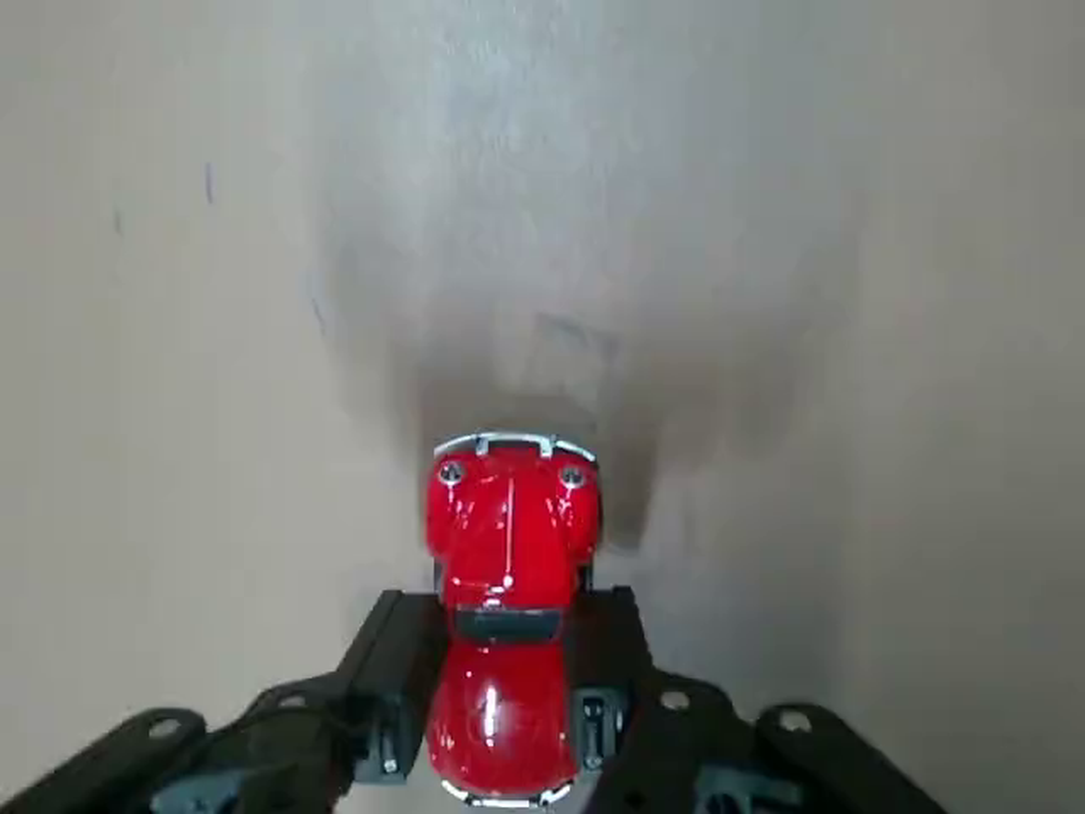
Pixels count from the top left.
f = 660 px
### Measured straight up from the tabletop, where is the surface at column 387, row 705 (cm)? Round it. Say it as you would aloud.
nine centimetres

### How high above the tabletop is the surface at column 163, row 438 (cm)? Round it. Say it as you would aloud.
zero centimetres

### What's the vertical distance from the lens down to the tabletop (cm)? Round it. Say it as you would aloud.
eighteen centimetres

